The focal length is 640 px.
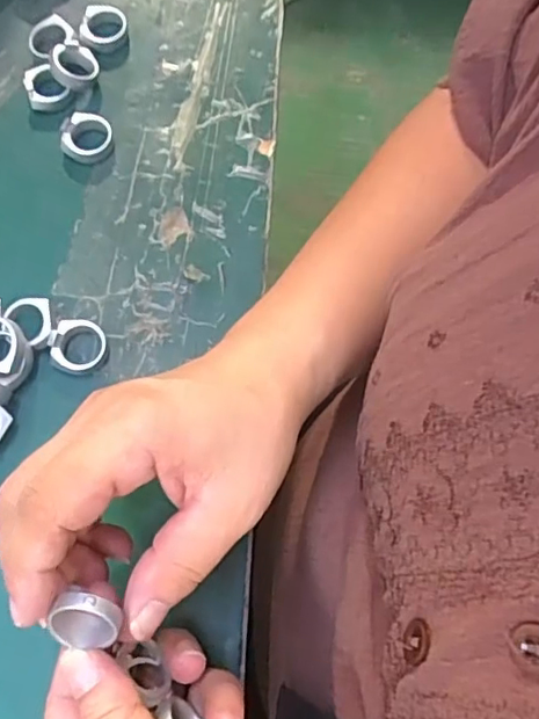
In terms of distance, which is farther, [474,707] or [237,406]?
[237,406]

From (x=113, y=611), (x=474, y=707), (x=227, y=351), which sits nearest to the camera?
(x=474, y=707)

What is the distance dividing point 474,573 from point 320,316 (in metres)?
0.113

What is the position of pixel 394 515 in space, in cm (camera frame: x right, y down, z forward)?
(4.0, 5.2, 21.3)

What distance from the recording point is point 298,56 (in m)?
1.278

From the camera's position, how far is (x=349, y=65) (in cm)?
130.8

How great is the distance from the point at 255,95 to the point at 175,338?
0.147m

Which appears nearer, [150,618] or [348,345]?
[150,618]

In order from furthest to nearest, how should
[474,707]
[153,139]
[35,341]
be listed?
[153,139]
[35,341]
[474,707]

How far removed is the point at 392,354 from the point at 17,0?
313 mm

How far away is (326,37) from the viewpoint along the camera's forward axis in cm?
131.1

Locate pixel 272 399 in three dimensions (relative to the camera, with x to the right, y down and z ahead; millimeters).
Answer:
(0, 15, 229)

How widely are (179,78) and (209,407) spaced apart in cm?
23.0

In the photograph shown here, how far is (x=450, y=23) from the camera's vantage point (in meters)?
1.412

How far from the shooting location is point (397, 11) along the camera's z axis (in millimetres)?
1379

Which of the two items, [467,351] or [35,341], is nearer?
[467,351]

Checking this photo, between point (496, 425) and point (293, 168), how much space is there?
1.068m

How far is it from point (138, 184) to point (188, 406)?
0.171 metres

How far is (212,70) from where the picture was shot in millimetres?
367

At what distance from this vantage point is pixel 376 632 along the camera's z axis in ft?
0.821

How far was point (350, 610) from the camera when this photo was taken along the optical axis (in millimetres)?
261

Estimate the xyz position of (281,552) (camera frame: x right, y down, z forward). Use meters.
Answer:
(0.005, 0.105, 0.344)

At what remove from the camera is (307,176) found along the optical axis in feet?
3.928
